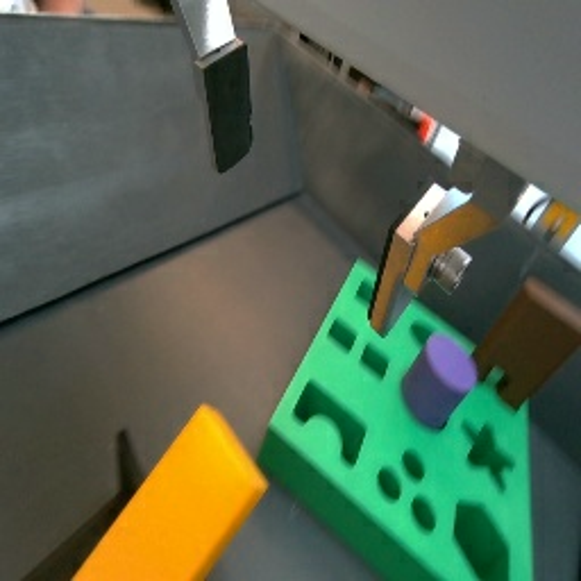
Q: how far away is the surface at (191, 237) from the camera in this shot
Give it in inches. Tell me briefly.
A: Estimated at 18.0 inches.
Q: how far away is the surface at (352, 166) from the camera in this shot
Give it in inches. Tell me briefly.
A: Estimated at 22.0 inches.
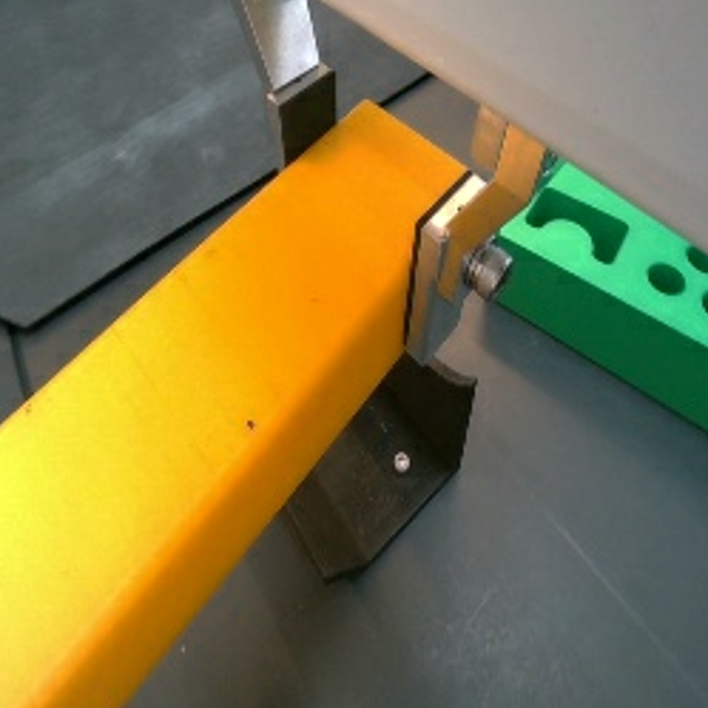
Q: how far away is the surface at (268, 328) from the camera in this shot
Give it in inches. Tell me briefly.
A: Estimated at 4.7 inches.
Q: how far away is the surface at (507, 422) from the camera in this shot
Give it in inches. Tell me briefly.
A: Estimated at 11.9 inches.
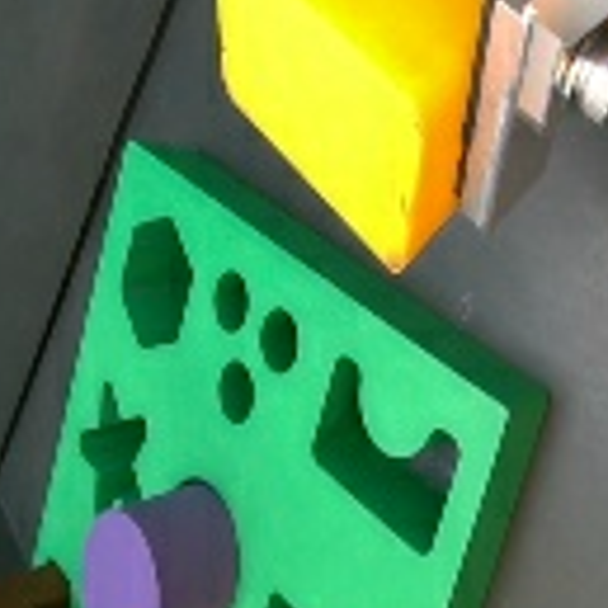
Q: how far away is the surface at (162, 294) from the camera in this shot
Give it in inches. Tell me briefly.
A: Estimated at 16.5 inches.
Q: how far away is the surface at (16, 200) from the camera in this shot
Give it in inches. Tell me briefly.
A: Estimated at 18.7 inches.
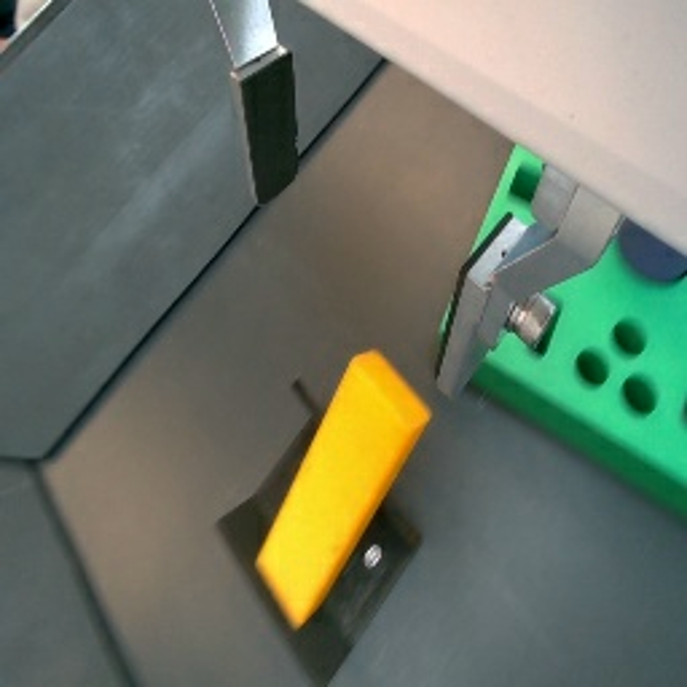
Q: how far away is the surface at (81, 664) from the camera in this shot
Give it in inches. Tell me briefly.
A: Estimated at 13.0 inches.
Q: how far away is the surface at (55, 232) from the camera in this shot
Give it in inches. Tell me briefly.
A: Estimated at 14.9 inches.
